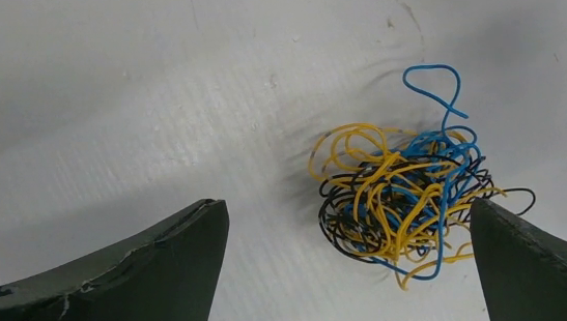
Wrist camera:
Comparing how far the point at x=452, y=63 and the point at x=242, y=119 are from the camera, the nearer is the point at x=242, y=119.
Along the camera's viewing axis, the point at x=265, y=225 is 23 centimeters out.
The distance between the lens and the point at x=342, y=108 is 24 centimeters.
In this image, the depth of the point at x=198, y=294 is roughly 13 centimeters.
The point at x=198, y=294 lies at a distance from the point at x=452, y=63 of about 21 centimeters.
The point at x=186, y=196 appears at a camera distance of 22 centimeters.
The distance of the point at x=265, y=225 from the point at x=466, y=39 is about 17 centimeters.
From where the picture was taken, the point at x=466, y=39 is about 27 centimeters away.
